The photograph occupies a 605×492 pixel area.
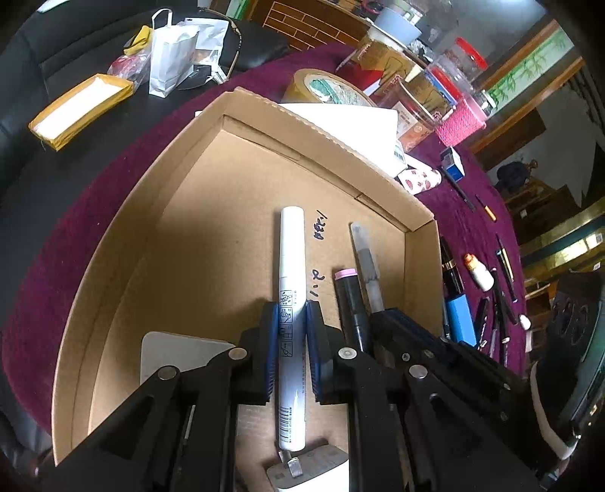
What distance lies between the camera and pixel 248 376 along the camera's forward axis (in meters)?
0.07

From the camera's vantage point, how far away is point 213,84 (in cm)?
61.8

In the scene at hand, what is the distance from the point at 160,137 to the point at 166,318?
0.14 m

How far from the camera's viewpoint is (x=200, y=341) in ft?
0.29

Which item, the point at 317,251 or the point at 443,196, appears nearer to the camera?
the point at 317,251

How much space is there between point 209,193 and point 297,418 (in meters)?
0.14

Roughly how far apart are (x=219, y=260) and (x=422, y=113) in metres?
0.28

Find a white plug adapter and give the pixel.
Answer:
(314, 471)

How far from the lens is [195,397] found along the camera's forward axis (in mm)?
63

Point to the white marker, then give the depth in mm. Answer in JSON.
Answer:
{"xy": [290, 303], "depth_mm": 120}

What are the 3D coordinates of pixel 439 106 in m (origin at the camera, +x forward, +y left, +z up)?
(0.198, -0.177, 0.170)

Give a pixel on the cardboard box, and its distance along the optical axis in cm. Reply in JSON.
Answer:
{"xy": [265, 125], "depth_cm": 15.0}

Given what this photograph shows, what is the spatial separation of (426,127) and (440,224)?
132 millimetres

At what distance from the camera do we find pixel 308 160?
17.0 cm

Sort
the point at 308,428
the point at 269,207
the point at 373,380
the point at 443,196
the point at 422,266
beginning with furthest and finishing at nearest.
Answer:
the point at 443,196, the point at 422,266, the point at 269,207, the point at 308,428, the point at 373,380

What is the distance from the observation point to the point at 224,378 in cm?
6.5

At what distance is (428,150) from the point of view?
0.35 metres

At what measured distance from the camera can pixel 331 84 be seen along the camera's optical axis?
0.20 metres

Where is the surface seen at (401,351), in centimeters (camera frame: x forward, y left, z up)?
(11.1, -6.2, -5.7)

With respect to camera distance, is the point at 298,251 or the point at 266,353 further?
the point at 298,251
